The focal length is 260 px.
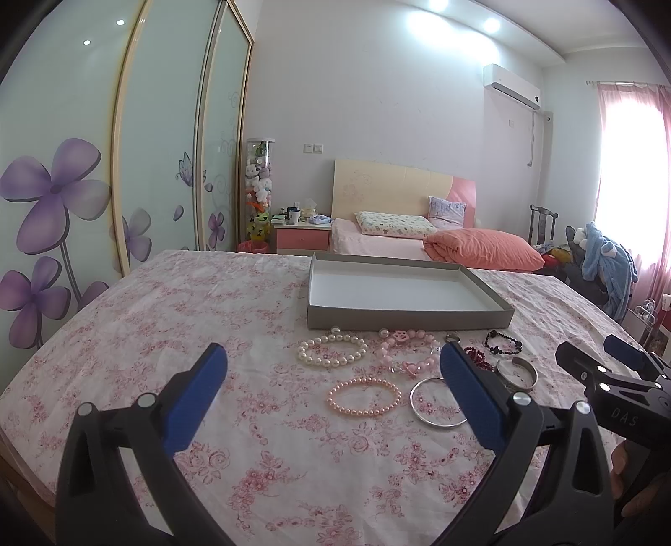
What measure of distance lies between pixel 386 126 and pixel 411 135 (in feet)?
0.84

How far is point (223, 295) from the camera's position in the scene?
383 millimetres

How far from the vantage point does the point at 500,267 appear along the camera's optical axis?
125.5 cm

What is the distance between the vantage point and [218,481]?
12.8 cm

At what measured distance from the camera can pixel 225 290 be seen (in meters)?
0.40

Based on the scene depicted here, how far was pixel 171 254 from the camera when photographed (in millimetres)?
534

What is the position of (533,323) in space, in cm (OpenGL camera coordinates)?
(36.0, -8.9, -35.8)

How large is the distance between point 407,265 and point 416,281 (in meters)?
0.04

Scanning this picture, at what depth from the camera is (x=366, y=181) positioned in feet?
7.28

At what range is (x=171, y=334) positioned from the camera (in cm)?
27.4

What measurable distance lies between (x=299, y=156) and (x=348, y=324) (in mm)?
2172

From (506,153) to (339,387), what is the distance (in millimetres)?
3146

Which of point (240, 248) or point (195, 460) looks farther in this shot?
point (240, 248)

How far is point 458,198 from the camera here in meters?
2.30

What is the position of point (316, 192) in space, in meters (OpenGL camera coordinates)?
(-0.165, 0.745, -2.291)

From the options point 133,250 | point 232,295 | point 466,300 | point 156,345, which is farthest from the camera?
point 133,250

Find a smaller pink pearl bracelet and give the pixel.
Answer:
(364, 397)

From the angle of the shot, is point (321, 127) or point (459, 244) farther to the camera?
point (321, 127)
